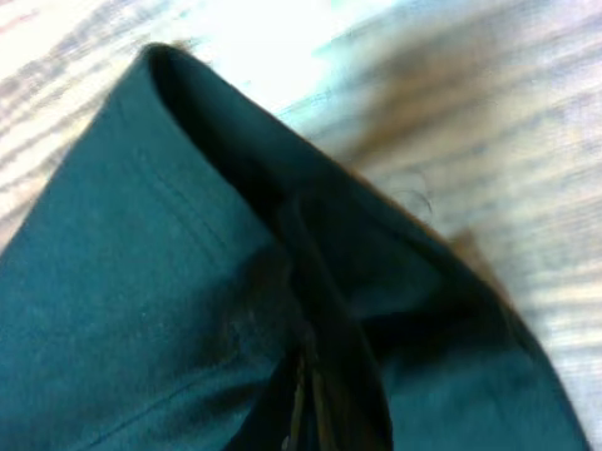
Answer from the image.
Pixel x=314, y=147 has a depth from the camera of 12.1 centimeters.
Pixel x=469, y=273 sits 12.7 centimeters from the camera.
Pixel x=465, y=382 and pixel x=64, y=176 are 15.4 centimeters apart.
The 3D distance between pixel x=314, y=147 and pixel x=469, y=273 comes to 6.3 centimeters.
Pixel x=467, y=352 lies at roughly 13.4 centimeters from the camera.
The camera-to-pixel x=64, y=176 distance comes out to 13.8 centimeters.
